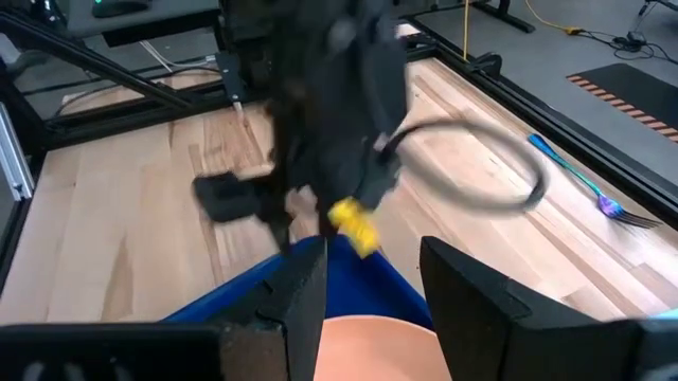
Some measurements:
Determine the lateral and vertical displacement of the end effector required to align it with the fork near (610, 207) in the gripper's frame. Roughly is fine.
right by 12 in, down by 4 in
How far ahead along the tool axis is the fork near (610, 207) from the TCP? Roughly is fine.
11 in
